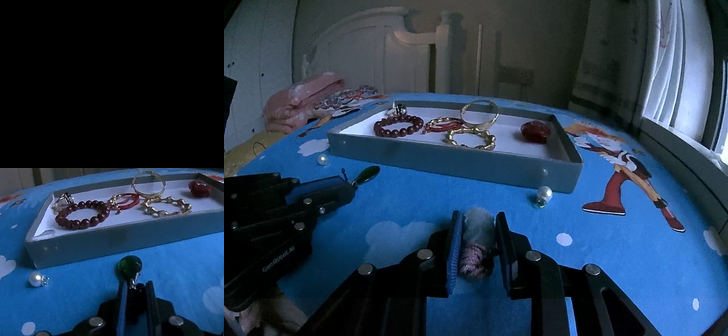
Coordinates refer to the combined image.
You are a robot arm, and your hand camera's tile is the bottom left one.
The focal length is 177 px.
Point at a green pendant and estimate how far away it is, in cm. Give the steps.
Position in the image: (130, 264)
Edges: (121, 278), (138, 257)
Apparent span = √((138 − 121)² + (278 − 257)²) = 27 px
Physical span ≈ 2.3 cm
Depth = focal length × physical span ÷ apparent span = 177 × 2.3 ÷ 27 = 15.1 cm
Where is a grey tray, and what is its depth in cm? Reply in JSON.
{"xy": [137, 235], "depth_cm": 16.9}
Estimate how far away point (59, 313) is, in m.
0.117
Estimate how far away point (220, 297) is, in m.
0.124
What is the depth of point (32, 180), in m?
0.831
